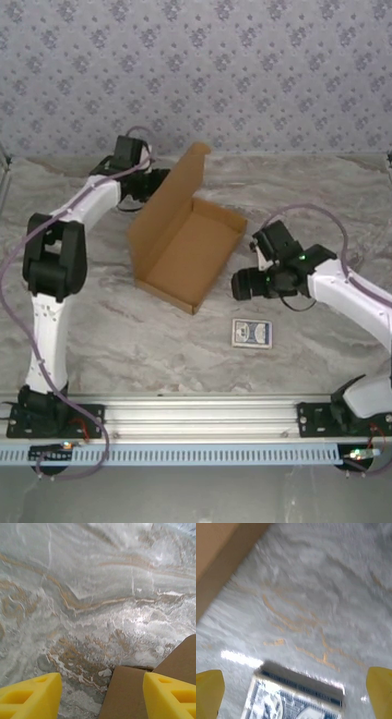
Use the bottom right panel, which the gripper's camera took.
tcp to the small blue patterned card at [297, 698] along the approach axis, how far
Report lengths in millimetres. 45
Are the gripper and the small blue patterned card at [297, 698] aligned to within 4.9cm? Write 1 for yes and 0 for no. 0
